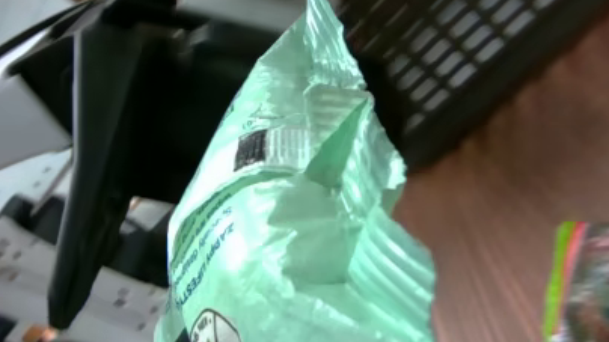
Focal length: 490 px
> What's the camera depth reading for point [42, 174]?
The camera is 263.3 cm from point [42, 174].
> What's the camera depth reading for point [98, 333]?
The camera is 38.7 cm from point [98, 333].
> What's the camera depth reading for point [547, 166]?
The camera is 45.1 cm from point [547, 166].
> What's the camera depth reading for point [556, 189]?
The camera is 43.0 cm from point [556, 189].
